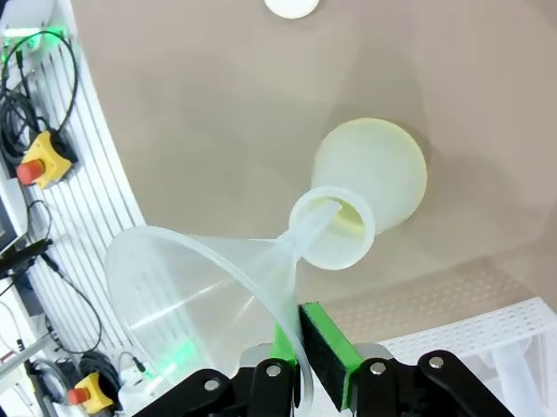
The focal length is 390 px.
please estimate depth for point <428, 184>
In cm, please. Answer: 34.8 centimeters or so.
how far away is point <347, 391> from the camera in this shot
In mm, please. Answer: It's 103 millimeters away.
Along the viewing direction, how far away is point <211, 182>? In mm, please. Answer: Depth: 415 millimeters.
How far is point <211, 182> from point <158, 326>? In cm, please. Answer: 26.5 centimeters
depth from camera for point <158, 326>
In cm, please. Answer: That's 16.2 centimeters.
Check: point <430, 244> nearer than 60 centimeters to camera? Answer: Yes
